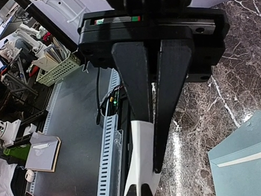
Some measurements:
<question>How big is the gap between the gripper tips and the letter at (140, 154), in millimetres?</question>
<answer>Around 24 millimetres.</answer>
